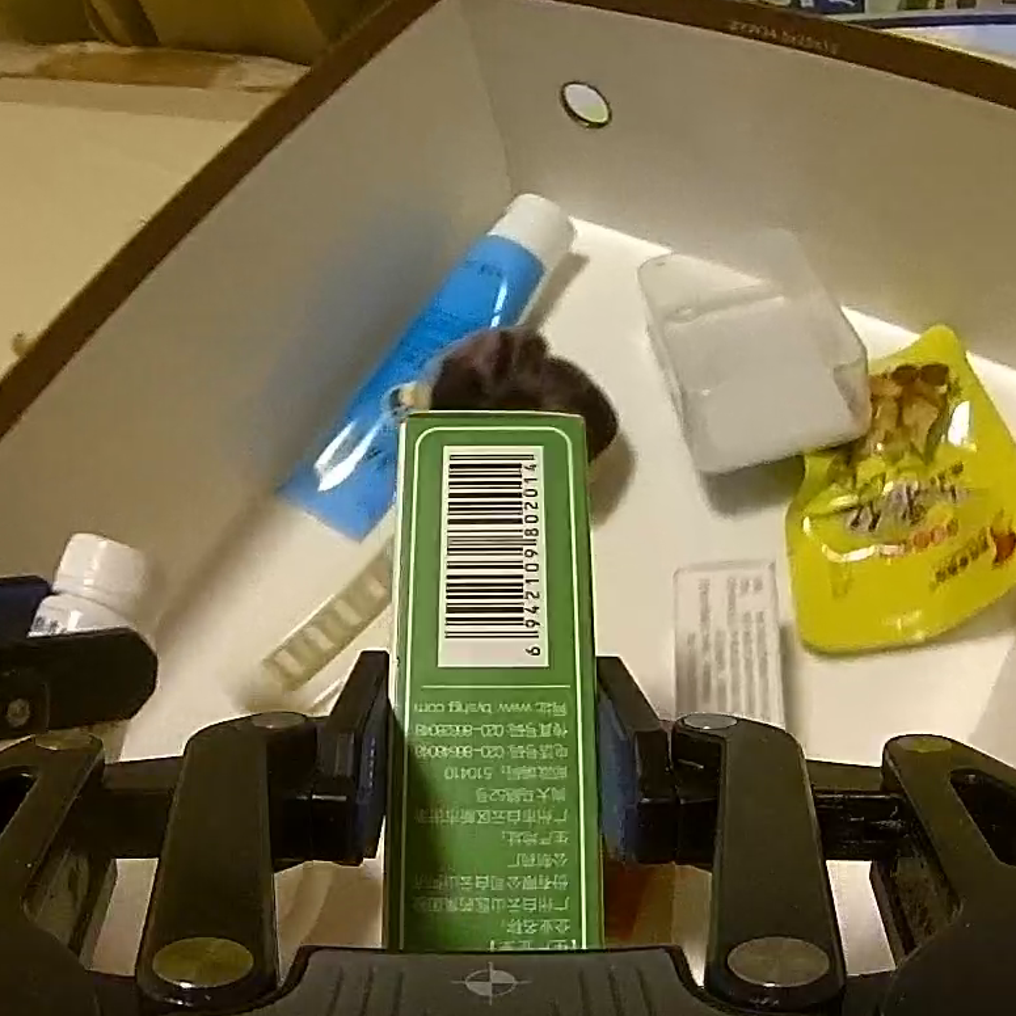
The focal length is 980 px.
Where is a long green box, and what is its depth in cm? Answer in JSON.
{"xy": [494, 795], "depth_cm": 11.6}
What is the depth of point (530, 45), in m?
0.314
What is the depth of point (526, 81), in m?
0.329
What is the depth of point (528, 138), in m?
0.352
